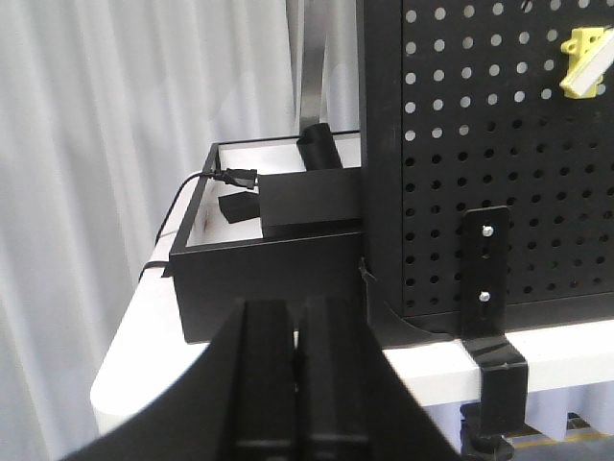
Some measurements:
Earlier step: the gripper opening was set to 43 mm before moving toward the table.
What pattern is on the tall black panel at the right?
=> a grid of round holes
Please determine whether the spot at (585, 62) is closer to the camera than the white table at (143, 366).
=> yep
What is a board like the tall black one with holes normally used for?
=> hanging or mounting things
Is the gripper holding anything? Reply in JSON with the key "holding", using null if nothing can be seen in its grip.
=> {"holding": null}
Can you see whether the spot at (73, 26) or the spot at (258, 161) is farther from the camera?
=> the spot at (73, 26)
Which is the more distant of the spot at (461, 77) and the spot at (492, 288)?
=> the spot at (492, 288)
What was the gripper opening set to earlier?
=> 43 mm
